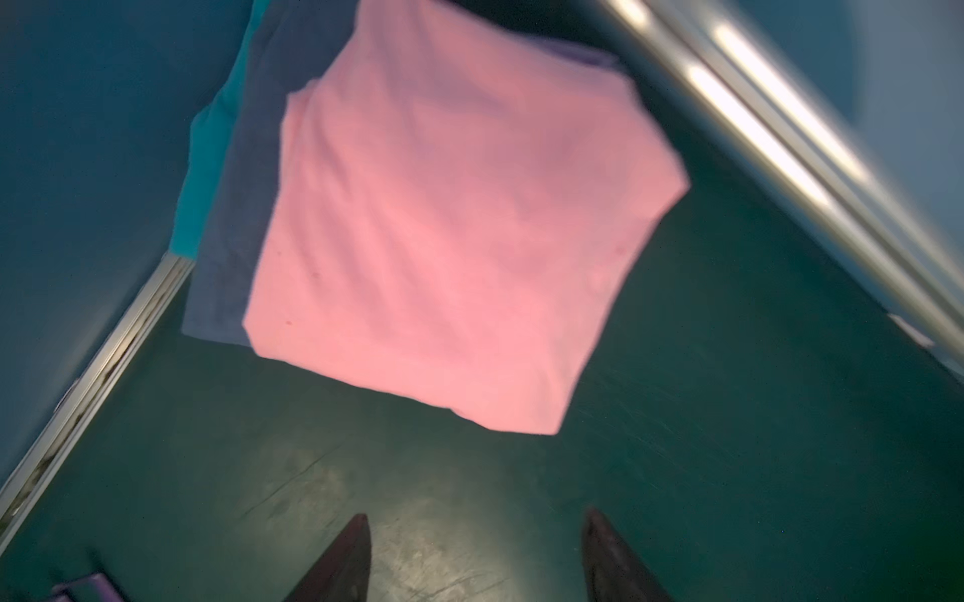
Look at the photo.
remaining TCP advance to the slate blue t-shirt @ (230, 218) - 14.0 cm
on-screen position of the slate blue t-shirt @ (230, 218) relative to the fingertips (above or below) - above
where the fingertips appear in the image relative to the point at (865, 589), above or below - above
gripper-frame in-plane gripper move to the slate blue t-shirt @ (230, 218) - left: 14.4 cm / up: 4.2 cm
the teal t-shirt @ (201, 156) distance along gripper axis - 18.0 cm
